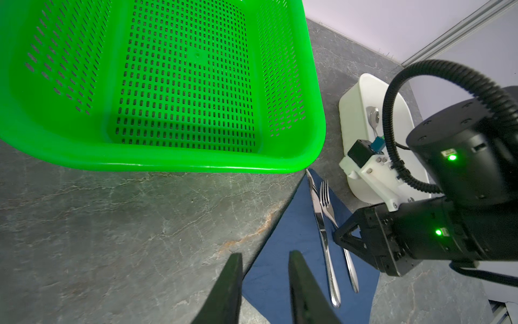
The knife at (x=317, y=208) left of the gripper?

no

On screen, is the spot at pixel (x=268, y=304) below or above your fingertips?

below

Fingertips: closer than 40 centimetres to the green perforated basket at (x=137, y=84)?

yes

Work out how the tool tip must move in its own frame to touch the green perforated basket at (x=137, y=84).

152 millimetres to the left / 64 millimetres up / 181 millimetres forward

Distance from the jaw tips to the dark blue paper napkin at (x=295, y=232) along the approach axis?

129 millimetres

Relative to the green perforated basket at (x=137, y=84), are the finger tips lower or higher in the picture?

lower

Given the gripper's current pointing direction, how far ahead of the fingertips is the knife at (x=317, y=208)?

167 millimetres

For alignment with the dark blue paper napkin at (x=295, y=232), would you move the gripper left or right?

right

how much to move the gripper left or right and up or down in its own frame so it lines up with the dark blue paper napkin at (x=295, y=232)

51 millimetres to the right / 117 millimetres down

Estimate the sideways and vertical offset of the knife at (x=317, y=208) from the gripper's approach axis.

92 millimetres to the right / 110 millimetres down

